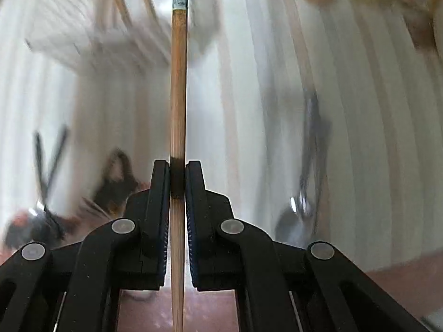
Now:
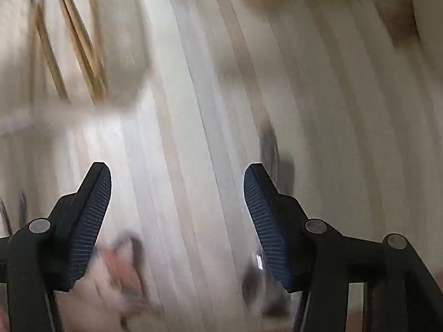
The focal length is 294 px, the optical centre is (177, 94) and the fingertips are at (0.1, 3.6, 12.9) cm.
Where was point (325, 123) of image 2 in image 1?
[358, 99]
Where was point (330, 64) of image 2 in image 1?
[365, 54]
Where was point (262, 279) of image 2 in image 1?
[300, 220]
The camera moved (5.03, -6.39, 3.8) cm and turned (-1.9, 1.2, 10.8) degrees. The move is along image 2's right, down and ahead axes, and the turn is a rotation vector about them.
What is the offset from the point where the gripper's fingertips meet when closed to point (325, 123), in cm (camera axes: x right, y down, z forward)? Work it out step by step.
In image 1: (358, 99)
Lens distortion: too large to triangulate
Depth ≈ 22.4 cm
Right of the camera ≈ 12.4 cm
Down from the camera ≈ 2.4 cm
From the fingertips = (right, down, depth) − fingertips = (12.4, 2.4, 22.4) − (0.1, 3.6, 12.9) = (12.3, -1.2, 9.5) cm
Between the fingers? no
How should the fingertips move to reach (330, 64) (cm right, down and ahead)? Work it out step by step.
In image 1: (365, 54)
Lens distortion: too large to triangulate
Depth ≈ 23.2 cm
Right of the camera ≈ 13.5 cm
Down from the camera ≈ -2.6 cm
From the fingertips = (right, down, depth) − fingertips = (13.5, -2.6, 23.2) − (0.1, 3.6, 12.9) = (13.4, -6.2, 10.3) cm
Between the fingers? no
